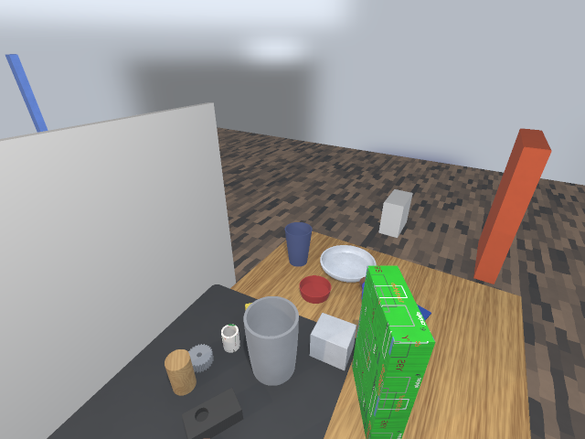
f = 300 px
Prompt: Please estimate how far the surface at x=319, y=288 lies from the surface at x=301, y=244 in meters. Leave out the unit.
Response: 0.11

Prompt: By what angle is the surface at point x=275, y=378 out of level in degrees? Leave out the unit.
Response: 86

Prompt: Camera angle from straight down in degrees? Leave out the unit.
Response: 61

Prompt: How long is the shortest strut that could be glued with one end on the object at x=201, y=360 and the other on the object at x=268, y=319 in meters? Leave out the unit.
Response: 0.07

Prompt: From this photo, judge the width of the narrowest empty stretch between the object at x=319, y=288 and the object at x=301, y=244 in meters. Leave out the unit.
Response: 0.06

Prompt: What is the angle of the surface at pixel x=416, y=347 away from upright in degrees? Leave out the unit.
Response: 0

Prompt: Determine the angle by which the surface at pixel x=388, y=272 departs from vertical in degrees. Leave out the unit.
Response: 90

